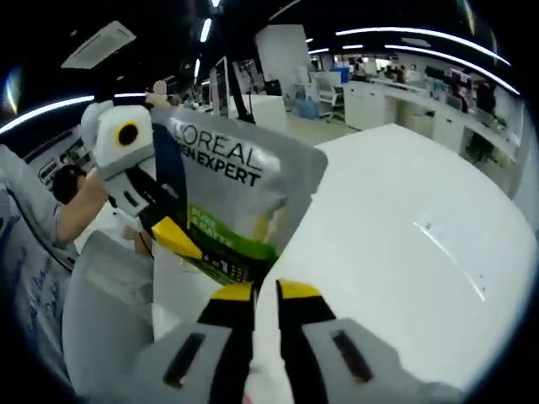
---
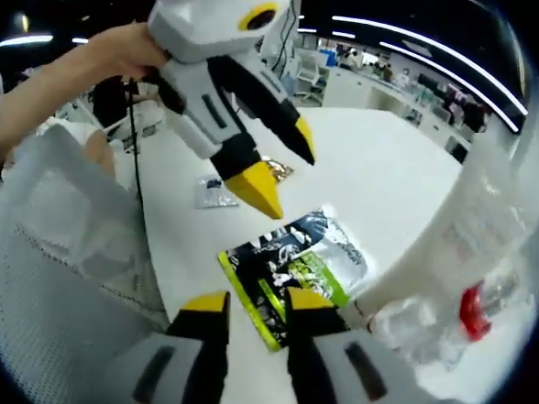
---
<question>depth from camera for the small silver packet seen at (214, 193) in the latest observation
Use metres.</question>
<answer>0.262 metres</answer>
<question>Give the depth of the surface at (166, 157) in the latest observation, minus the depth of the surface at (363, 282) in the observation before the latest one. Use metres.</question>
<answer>0.079 metres</answer>
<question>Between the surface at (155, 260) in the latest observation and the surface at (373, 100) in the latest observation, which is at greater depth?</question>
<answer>the surface at (373, 100) in the latest observation</answer>
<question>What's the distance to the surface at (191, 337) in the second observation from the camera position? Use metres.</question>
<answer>0.059 metres</answer>
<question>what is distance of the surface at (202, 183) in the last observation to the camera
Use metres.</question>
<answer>0.275 metres</answer>
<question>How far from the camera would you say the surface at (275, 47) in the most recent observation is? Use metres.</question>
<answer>2.962 metres</answer>
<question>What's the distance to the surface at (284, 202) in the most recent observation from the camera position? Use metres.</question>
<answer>0.265 metres</answer>
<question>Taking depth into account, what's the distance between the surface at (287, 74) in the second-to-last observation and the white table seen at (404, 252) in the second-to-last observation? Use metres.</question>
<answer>4.231 metres</answer>
